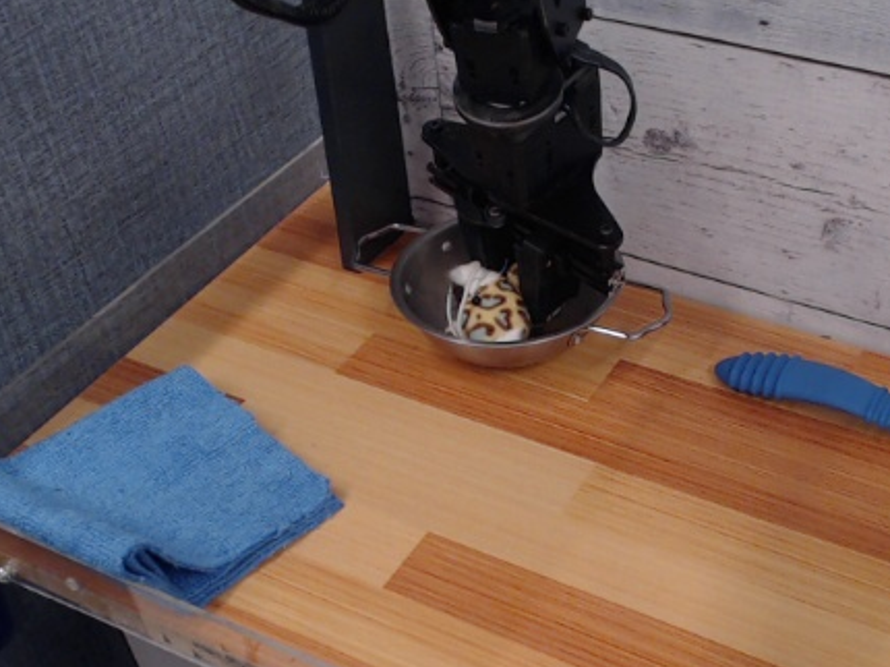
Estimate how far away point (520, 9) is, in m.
0.418
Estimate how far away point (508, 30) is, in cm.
41.8
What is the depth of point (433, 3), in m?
0.422
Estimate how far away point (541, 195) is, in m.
0.480
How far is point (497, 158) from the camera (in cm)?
46.6
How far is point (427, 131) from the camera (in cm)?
50.5
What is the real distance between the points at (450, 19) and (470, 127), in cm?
4.8
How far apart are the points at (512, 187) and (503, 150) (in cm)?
1.7
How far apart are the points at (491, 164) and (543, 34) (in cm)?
5.8
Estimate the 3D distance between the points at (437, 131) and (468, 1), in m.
0.088
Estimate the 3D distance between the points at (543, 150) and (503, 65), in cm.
4.2
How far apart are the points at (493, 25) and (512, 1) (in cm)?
1.2
